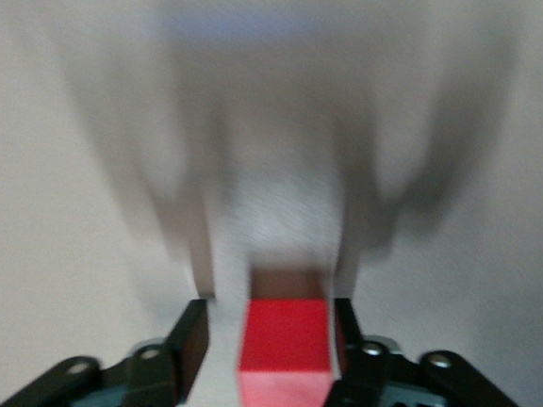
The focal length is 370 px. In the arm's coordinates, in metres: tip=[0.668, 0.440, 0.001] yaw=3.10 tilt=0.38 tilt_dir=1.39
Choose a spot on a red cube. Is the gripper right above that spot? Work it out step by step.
Red cube: at (285, 336)
Where the gripper would land: (270, 315)
Gap right in the picture: about 0.008 m
Gap up in the picture: about 0.012 m (measured in the arm's xy plane; from this camera angle, the point appears below the landing spot)
Picture right, in the arm's axes = (cos(yaw), sin(yaw)) = (cos(3.10), sin(3.10)) = (-0.999, 0.042)
Picture up, in the arm's axes = (-sin(yaw), cos(yaw)) = (-0.042, -0.999)
Move = gap right * picture right + gap up * picture up = 0.008 * (-0.999, 0.042) + 0.012 * (-0.042, -0.999) = (-0.008, -0.012) m
Goal = tip + move = (0.668, 0.440) + (-0.008, -0.012) = (0.660, 0.428) m
Length of the move = sqrt((-0.008)^2 + (-0.012)^2) = 0.014 m
Lined up (within 0.02 m)? 0.014 < 0.02, so yes
